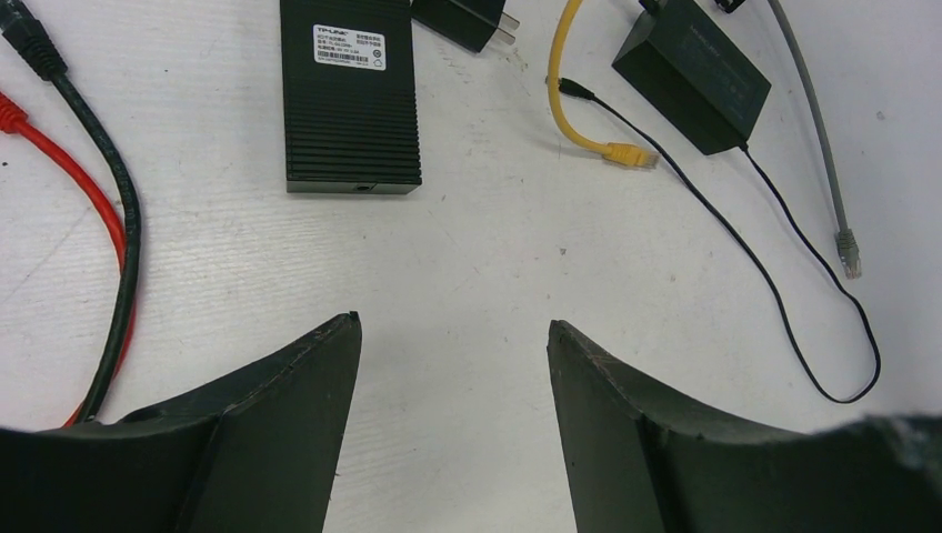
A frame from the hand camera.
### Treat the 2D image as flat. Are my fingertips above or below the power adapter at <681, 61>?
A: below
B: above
A

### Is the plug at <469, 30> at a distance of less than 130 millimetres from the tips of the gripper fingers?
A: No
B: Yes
A

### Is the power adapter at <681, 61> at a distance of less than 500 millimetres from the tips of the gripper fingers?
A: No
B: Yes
B

